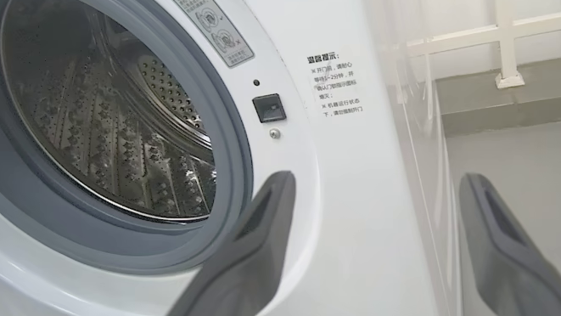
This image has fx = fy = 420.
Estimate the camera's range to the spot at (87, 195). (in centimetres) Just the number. 54.1
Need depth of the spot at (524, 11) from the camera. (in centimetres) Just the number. 88.0
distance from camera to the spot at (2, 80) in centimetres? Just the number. 48.0
